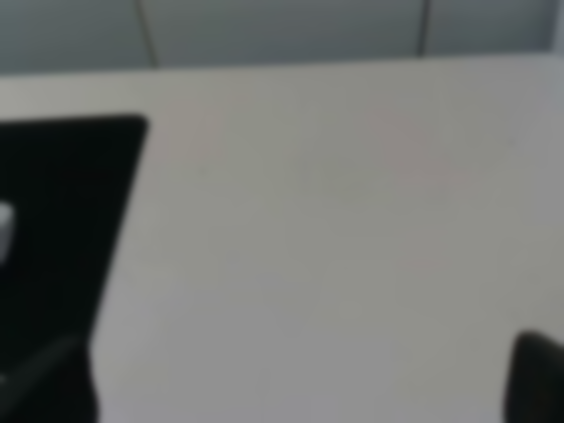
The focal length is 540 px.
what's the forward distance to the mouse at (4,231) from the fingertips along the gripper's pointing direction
Roughly 33.2 cm.
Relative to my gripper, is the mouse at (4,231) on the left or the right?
Left.
